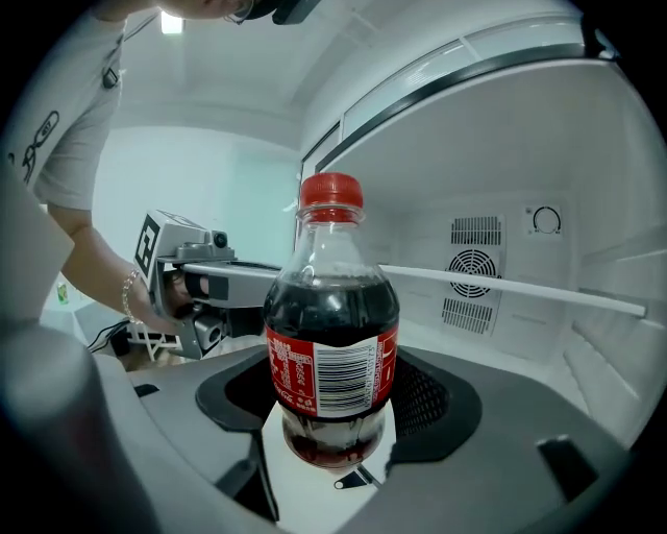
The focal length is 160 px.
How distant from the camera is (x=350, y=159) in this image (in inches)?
7.84

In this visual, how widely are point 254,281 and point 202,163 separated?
2.290 m

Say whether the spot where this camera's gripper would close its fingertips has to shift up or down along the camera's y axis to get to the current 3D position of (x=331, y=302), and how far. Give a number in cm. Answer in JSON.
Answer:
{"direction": "up", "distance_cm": 3.9}

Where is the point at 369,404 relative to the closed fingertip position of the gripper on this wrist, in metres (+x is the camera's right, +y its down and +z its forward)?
(0.025, 0.015, -0.043)

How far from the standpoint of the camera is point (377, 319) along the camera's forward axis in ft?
0.212

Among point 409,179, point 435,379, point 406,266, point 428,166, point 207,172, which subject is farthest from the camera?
point 207,172

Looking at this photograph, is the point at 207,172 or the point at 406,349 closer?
the point at 406,349

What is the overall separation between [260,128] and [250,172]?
69.0 centimetres

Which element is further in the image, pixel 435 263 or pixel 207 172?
pixel 207 172

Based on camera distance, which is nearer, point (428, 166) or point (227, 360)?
point (227, 360)

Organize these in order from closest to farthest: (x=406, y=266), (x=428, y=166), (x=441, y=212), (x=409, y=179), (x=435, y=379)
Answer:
1. (x=435, y=379)
2. (x=428, y=166)
3. (x=409, y=179)
4. (x=441, y=212)
5. (x=406, y=266)

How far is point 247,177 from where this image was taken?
5.254 ft

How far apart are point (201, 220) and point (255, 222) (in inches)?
24.91

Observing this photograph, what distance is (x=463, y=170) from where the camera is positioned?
0.163 meters

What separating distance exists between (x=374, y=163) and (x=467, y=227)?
19.6 centimetres

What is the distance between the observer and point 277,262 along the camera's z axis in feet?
6.189

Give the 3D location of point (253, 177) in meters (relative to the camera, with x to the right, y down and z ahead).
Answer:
(-0.972, -1.083, 1.635)

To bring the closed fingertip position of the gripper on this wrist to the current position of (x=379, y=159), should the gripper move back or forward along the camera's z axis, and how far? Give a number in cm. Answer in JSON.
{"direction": "forward", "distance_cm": 8.1}

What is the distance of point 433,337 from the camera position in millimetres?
274

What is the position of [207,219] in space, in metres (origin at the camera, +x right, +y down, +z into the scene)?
(-1.421, -0.539, 1.456)

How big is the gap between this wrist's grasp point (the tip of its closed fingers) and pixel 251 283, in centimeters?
7.2

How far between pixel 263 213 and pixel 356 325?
1.998 metres

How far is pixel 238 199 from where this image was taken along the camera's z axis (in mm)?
1586

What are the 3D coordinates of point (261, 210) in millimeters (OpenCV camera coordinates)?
(-870, -681, 1718)

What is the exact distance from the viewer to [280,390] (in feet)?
0.216

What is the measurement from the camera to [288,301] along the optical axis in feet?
0.203

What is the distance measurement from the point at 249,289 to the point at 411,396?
0.131 m
